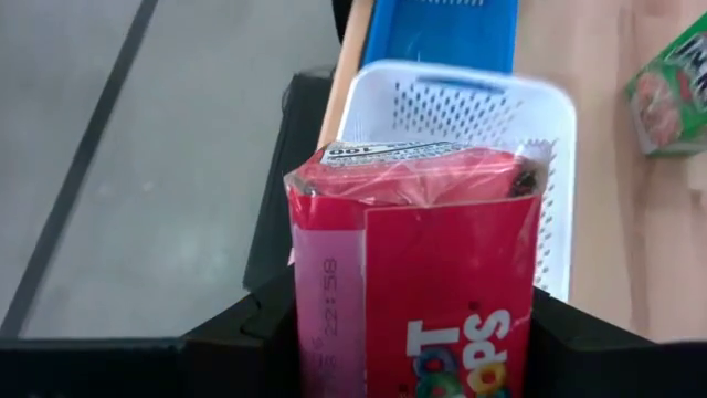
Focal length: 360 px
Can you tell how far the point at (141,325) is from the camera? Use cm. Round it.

114 centimeters, roughly.

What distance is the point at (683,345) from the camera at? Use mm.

Looks like 39 millimeters.

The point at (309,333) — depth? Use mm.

Around 60 millimeters.

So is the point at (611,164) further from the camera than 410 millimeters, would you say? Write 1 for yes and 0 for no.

0

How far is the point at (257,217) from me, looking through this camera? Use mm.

Maybe 1201 millimeters.

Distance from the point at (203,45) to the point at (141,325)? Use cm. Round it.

106 centimeters

